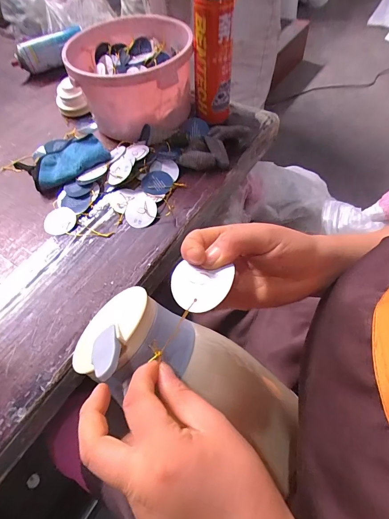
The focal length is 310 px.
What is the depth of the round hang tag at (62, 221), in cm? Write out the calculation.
Endpoints: (44, 221), (76, 221)
Real span ~ 5.2 cm
Span in pixels = 76 - 44 = 32 px
Depth = focal length * real span / span in pixels = 310 * 5.2 / 32 = 50.4 cm
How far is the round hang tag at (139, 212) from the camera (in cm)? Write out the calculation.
Endpoints: (141, 192), (141, 228)
Real span ~ 5.8 cm
Span in pixels = 228 - 192 = 36 px
Depth = focal length * real span / span in pixels = 310 * 5.8 / 36 = 49.9 cm
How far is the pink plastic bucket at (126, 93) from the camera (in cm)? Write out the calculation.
Endpoints: (62, 60), (191, 60)
Real span ~ 23.8 cm
Span in pixels = 191 - 62 = 129 px
Depth = focal length * real span / span in pixels = 310 * 23.8 / 129 = 57.2 cm
